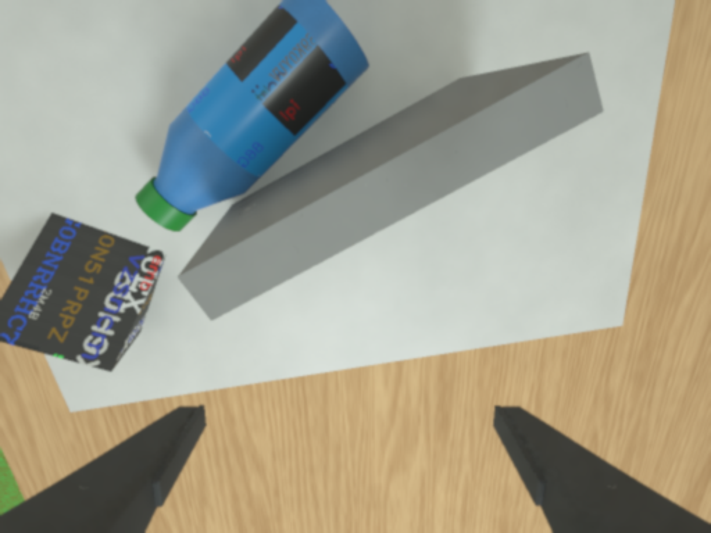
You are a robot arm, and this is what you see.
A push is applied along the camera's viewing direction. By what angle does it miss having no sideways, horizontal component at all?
22 degrees

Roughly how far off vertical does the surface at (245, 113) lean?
88 degrees

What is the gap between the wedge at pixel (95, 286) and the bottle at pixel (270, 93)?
3.3 centimetres

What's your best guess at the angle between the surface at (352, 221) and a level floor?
0 degrees

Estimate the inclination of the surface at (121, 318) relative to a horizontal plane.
37 degrees

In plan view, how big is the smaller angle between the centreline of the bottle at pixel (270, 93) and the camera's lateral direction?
43 degrees

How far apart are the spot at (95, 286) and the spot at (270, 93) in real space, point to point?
15.9 centimetres

